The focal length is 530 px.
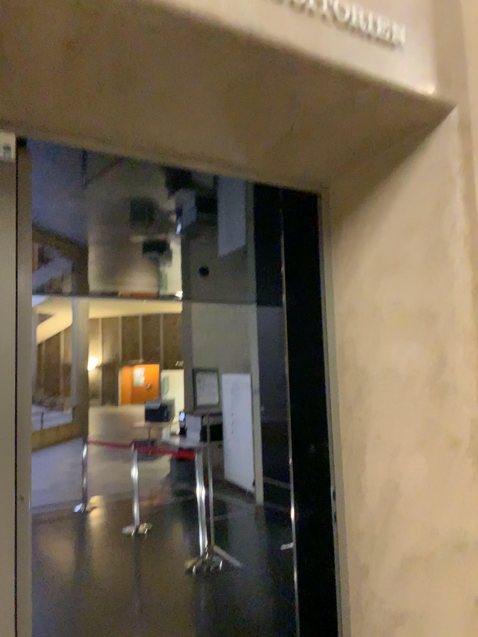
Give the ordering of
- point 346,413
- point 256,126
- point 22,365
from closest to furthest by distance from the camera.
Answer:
point 22,365, point 256,126, point 346,413

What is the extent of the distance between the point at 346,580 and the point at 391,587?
0.82 feet

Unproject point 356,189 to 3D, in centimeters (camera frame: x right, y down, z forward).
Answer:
(55, -57, 244)

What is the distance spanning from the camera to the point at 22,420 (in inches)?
71.4

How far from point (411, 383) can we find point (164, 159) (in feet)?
4.53

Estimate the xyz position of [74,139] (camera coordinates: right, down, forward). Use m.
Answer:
(-0.60, -0.63, 1.95)

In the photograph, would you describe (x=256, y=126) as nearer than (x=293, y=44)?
No

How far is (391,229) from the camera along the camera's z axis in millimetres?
2312

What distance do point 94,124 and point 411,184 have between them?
1308 millimetres

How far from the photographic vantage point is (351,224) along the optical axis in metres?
2.45

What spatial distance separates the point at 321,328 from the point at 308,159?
0.78 m

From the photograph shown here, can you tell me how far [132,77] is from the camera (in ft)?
5.69

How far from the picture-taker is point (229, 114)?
6.54ft

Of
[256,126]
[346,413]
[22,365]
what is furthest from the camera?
[346,413]

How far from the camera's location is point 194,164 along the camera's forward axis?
2250 mm

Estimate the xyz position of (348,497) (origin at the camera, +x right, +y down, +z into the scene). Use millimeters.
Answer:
(504, 848, 2406)

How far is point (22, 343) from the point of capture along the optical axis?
187 cm

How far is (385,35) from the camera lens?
1.91m

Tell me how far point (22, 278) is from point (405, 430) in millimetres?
1634

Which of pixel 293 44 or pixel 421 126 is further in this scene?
pixel 421 126

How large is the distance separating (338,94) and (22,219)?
124 centimetres

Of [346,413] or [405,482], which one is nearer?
[405,482]

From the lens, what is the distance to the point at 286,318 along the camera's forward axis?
2799 millimetres
